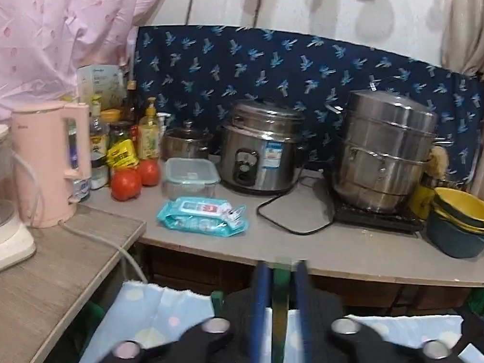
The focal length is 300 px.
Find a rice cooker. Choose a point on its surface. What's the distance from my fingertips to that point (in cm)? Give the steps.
Where the fingertips would meet: pixel (281, 268), depth ≈ 13.1 cm
Rice cooker: pixel (260, 143), depth ≈ 81.3 cm
Ahead = object depth - fingertip depth = 81.3 - 13.1 = 68.2 cm
Right of the fingertips ≈ -5.7 cm
Down from the fingertips ≈ -16.8 cm
Distance = √(ahead² + right² + down²) = √(68.2² + (-5.7)² + (-16.8)²) = 70.5 cm
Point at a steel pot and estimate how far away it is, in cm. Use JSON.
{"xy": [186, 140], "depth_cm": 96.4}
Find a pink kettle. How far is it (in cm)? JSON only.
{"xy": [44, 173], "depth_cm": 43.4}
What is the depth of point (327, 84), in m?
1.015
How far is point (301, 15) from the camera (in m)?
1.024
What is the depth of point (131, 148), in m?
0.838
